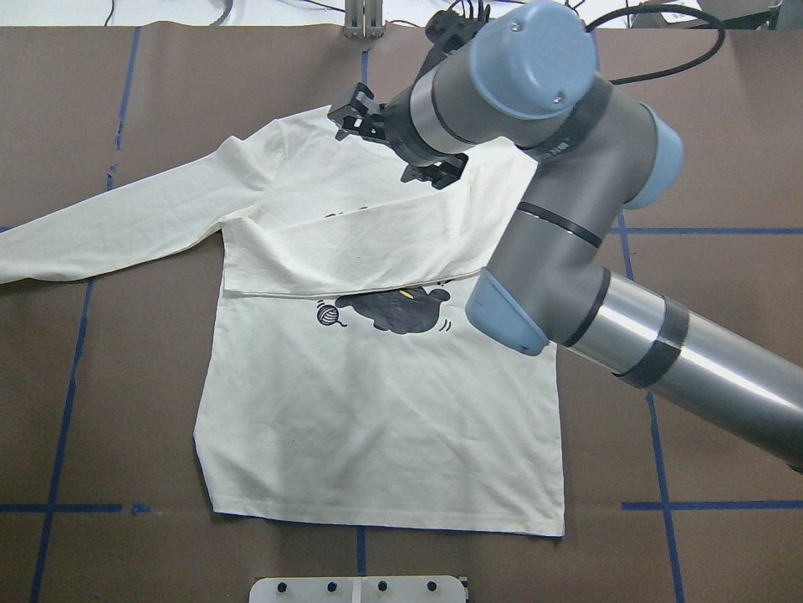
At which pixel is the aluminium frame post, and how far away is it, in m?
(363, 18), 0.990 m
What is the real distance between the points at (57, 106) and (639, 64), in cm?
99.6
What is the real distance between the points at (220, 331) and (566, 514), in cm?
52.9
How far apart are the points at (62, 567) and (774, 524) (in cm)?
91.0
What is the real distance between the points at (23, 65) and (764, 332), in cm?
126.6
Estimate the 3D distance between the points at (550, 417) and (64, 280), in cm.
72.1
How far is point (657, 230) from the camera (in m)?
0.901
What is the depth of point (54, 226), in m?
0.894
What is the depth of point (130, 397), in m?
0.800
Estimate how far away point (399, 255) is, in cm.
88.1
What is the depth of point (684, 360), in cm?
45.5
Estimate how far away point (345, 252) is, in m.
0.885
